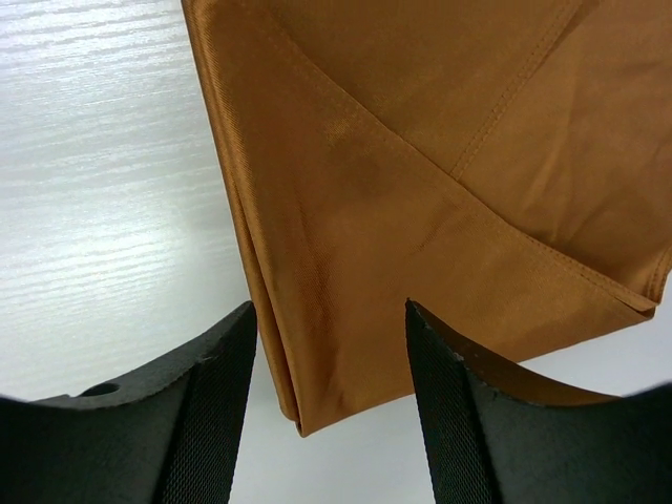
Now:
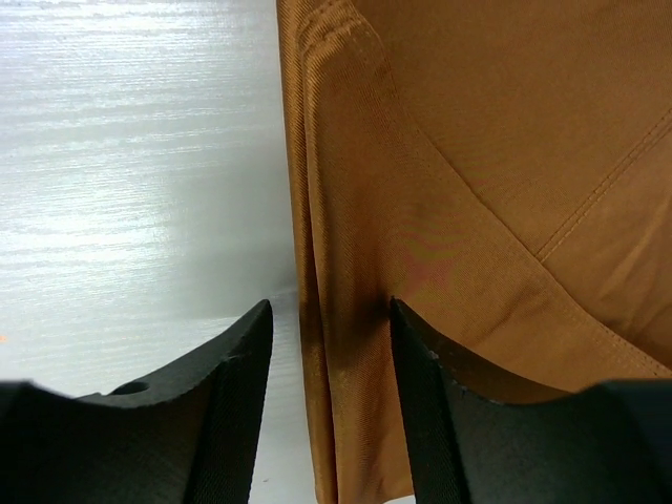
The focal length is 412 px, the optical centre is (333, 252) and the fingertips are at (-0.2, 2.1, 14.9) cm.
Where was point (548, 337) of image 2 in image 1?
[476, 250]
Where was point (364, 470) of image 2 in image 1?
[319, 380]
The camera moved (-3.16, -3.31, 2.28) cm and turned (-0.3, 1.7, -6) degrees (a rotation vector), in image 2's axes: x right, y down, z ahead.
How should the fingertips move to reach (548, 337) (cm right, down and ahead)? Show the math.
Same point in image 1: (476, 250)
Lens distortion: small
With the camera's turn undone = (476, 250) rotated by (0.3, -1.7, 6) degrees = (462, 262)
Disparity in x = 462 - 548 = -86 px
Pixels from centre = 462 - 333 = 129 px
Depth = (focal length * move right - pixels from centre * move ahead) / disparity = (412 * (-3.16) - 129 * 2.28) / (-86) = (-1301.92 - 294.12) / (-86) = -1596.04 / (-86) = 18.6 cm
Right of the camera = (x - centre x) * depth / focal length = (548 - 333) * 18.6 / 412 = 9.7 cm
Down from the camera = (y - centre y) * depth / focal length = (337 - 252) * 18.6 / 412 = 3.8 cm
From the fingertips = (right, down, depth) - fingertips = (9.7, 3.8, 18.6) - (-0.2, 2.1, 14.9) = (9.9, 1.7, 3.7) cm
Between the fingers? no
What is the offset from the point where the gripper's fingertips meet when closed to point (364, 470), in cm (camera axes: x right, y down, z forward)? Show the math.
Same point in image 1: (319, 380)
Lens distortion: small
With the camera's turn undone = (319, 380) rotated by (0.3, -1.7, 6) degrees = (294, 375)
Disparity in y = 375 - 470 = -95 px
Pixels from centre = 375 - 252 = 123 px
Depth = (focal length * move down - pixels from centre * move ahead) / disparity = (412 * (-3.31) - 123 * 2.28) / (-95) = (-1363.72 - 280.44) / (-95) = -1644.16 / (-95) = 17.3 cm
Right of the camera = (x - centre x) * depth / focal length = (364 - 333) * 17.3 / 412 = 1.3 cm
Down from the camera = (y - centre y) * depth / focal length = (470 - 252) * 17.3 / 412 = 9.2 cm
From the fingertips = (right, down, depth) - fingertips = (1.3, 9.2, 17.3) - (-0.2, 2.1, 14.9) = (1.5, 7.1, 2.4) cm
Between the fingers? no
